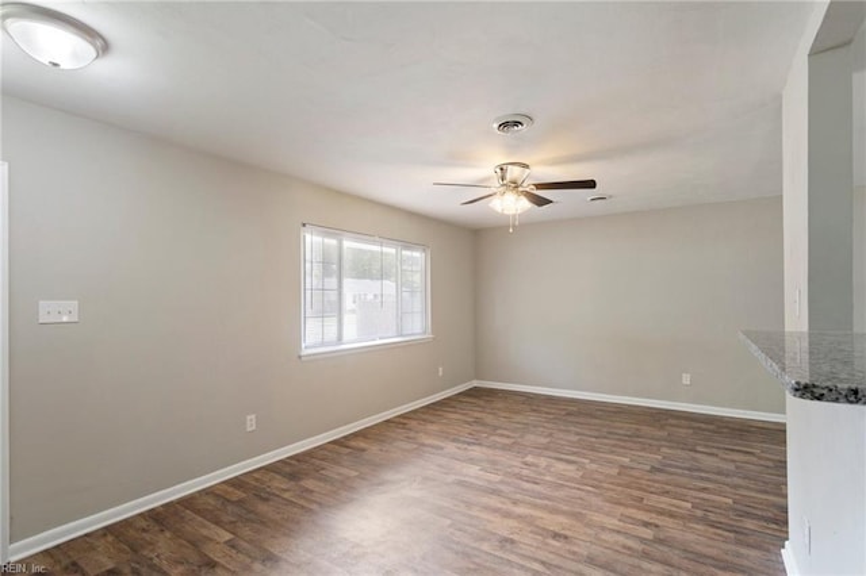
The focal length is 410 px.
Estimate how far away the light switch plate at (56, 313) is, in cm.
226.6
